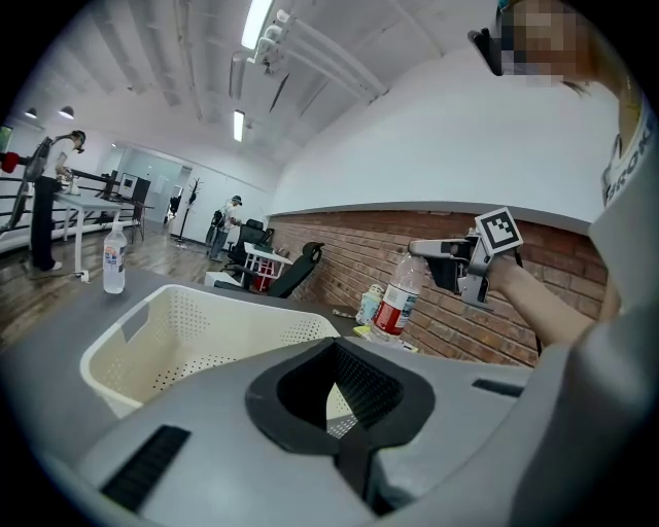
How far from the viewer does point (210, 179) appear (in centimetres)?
343.7

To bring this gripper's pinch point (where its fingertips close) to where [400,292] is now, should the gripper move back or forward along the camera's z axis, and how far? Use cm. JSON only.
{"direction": "forward", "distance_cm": 17.2}

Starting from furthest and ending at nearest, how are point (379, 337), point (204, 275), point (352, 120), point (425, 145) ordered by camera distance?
point (204, 275) > point (352, 120) > point (425, 145) > point (379, 337)

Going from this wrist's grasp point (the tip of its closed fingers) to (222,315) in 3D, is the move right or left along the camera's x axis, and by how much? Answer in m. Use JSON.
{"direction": "left", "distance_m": 0.236}

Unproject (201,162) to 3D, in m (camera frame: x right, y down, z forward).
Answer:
(-3.573, -2.767, 3.150)

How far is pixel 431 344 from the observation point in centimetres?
57.2

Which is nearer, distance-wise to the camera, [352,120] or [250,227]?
[352,120]

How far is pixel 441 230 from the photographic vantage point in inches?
26.33

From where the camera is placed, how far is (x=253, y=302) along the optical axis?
601mm

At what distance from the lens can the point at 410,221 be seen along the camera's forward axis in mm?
822

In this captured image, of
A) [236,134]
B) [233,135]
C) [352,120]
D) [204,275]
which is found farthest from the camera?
[233,135]

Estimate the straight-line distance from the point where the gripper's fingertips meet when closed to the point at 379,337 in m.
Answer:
0.24

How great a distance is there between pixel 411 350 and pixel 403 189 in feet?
2.62

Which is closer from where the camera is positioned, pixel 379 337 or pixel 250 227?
pixel 379 337

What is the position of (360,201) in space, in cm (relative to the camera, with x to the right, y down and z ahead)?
(20.9, -41.0, 100.7)

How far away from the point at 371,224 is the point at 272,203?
12.318ft

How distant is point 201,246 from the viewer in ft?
12.21

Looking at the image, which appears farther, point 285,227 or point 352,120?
point 285,227

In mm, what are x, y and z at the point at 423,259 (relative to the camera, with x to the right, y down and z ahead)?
(181, -3, 276)

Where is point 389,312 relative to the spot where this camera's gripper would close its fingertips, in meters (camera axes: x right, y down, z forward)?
(0.110, 0.048, 0.180)

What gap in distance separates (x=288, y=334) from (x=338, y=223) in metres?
1.18

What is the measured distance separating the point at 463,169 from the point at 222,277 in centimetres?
251.8

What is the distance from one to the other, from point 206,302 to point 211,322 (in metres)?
0.05

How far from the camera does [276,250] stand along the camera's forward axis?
2262 mm

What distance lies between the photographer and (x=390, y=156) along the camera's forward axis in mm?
873

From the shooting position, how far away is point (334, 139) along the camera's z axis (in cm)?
174.0

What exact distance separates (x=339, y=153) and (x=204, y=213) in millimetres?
4199
